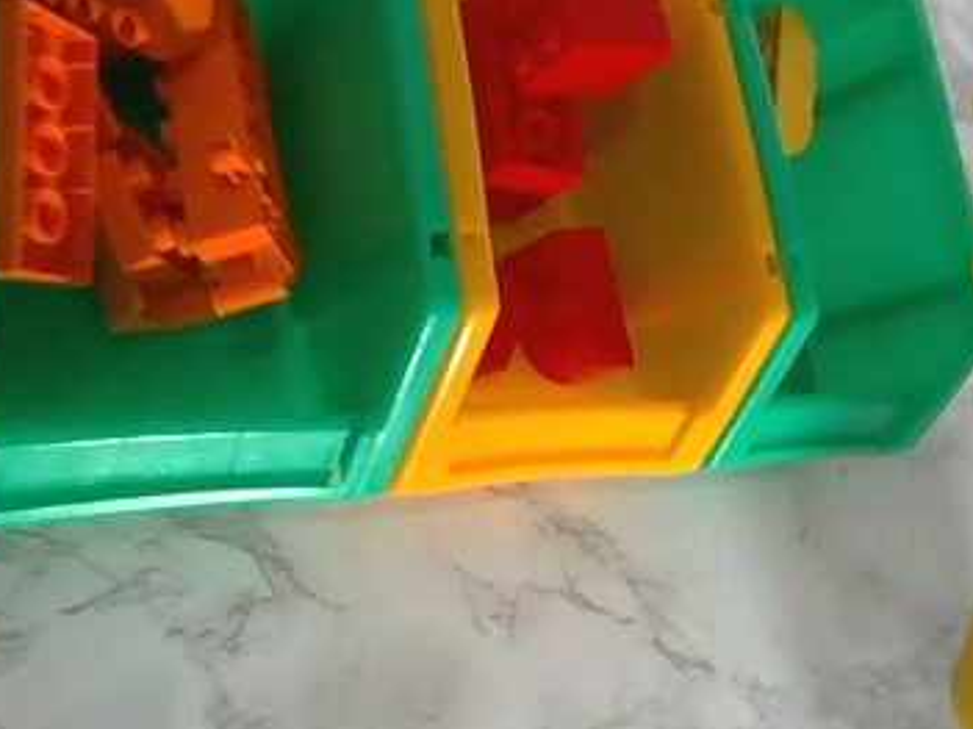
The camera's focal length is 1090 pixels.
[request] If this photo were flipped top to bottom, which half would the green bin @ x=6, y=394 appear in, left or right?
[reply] left
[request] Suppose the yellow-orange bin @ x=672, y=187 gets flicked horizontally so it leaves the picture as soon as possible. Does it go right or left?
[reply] right
